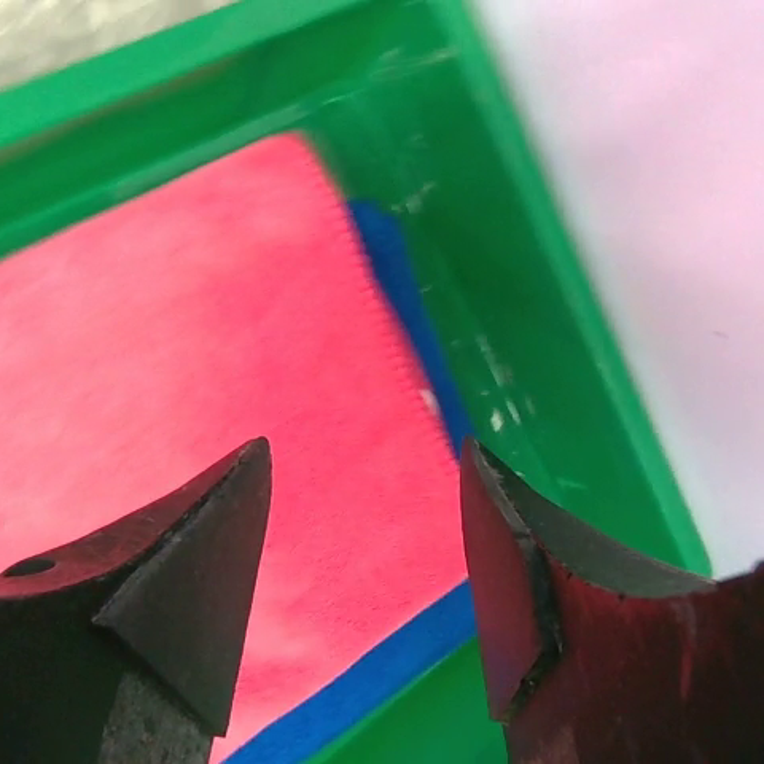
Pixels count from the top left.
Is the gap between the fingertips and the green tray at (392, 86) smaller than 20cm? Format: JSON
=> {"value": true}
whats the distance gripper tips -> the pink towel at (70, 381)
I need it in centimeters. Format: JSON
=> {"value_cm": 8.8}
